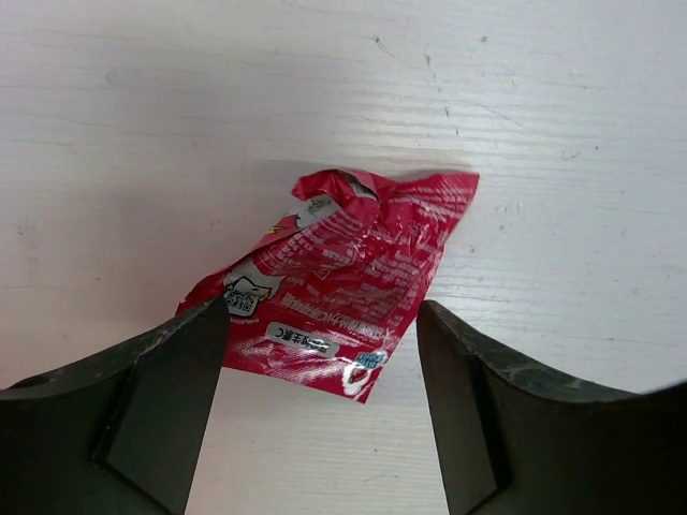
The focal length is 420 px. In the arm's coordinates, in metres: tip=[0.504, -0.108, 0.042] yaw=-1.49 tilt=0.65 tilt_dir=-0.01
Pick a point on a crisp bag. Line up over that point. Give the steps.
Crisp bag: at (323, 297)
Going straight down, the gripper lands at: (320, 308)
Error right in the picture: about 0.001 m
Error up in the picture: about 0.005 m
Picture right, in the arm's axes = (cos(yaw), sin(yaw)) = (cos(-1.49), sin(-1.49)) = (0.081, -0.997)
Picture up, in the arm's axes = (-sin(yaw), cos(yaw)) = (0.997, 0.081)
Move = error right * picture right + error up * picture up = 0.001 * (0.081, -0.997) + 0.005 * (0.997, 0.081) = (0.005, -0.001) m
New position = tip + move = (0.504, -0.108) + (0.005, -0.001) = (0.509, -0.109) m
Distance to move = sqrt(0.005^2 + (-0.001)^2) = 0.005 m
Already lined up (within 0.02 m)? 0.005 < 0.02, so yes
